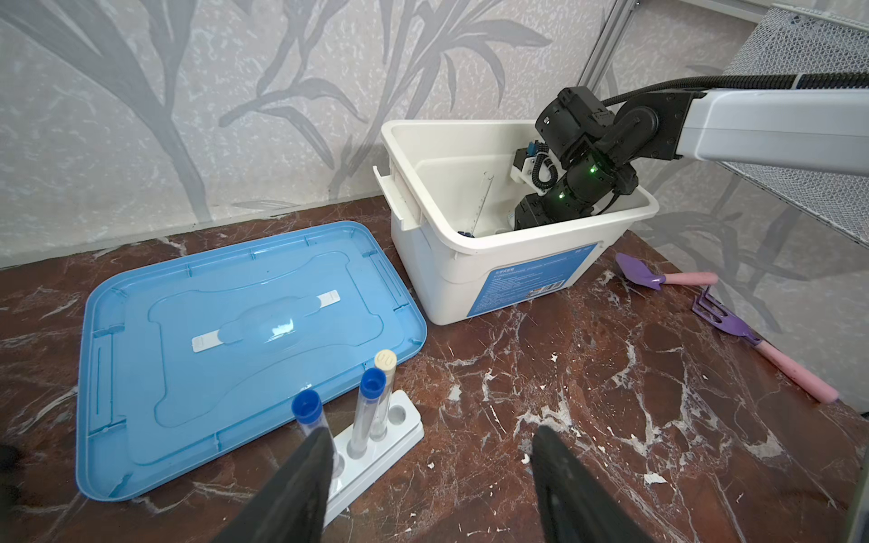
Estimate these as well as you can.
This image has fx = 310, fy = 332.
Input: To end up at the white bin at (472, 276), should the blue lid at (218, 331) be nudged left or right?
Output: right
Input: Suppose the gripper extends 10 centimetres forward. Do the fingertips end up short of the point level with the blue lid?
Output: yes
